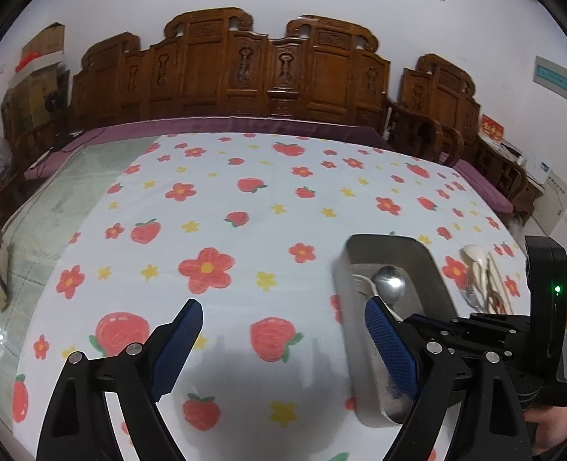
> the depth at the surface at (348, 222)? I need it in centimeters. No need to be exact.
Close to 36 cm.
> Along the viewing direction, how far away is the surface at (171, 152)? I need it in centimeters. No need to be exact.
It's 50 cm away.
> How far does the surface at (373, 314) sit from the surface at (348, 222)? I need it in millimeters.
270 mm or so.
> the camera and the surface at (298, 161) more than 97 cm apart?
no
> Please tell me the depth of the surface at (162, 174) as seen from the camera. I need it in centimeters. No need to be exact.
It's 42 cm away.
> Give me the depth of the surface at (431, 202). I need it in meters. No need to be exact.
The surface at (431, 202) sits about 0.46 m away.
